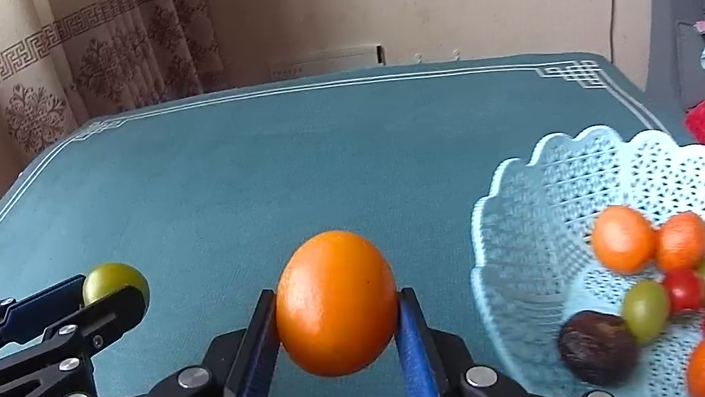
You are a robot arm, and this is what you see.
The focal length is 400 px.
The width across the orange at column 335, row 296 works out to 35 millimeters.
Weighing the large green tomato at column 106, row 278 against the light blue lattice basket for camera distance, the nearer is the large green tomato.
Along the camera's viewing axis, the orange at column 335, row 296 is 106 millimeters out.
